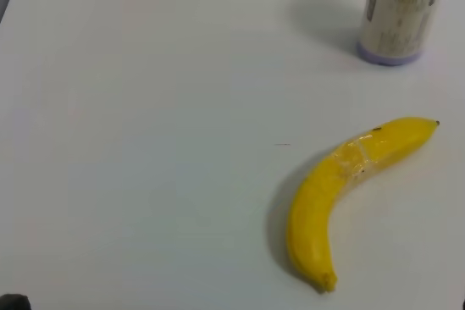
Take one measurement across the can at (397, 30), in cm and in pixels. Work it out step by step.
Real span ≈ 5.7 cm
Endpoints: (362, 23), (426, 36)
Span in pixels = sqrt((426 - 362)^2 + (36 - 23)^2) = 65 px
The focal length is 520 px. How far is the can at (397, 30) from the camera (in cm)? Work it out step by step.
Depth = focal length * real span / span in pixels = 520 * 5.7 / 65 = 45.6 cm
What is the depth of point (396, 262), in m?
0.386
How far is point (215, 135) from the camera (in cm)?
45.4
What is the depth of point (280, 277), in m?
0.381
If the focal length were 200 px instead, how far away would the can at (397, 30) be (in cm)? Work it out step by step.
Depth = focal length * real span / span in pixels = 200 * 5.7 / 65 = 17.5 cm
